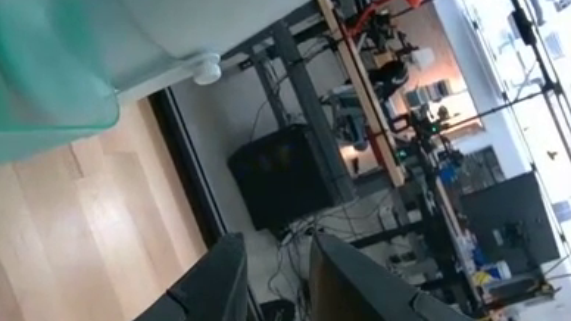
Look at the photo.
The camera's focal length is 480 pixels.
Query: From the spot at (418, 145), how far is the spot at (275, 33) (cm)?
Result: Around 115.1 centimeters.
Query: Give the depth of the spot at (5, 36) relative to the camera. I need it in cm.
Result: Around 28.3 centimeters.
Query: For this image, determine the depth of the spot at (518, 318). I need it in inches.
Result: Around 162.2 inches.
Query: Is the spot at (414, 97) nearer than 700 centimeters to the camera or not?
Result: Yes.
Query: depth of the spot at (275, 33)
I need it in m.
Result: Around 2.949 meters.
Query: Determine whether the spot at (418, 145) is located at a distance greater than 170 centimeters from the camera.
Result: Yes.
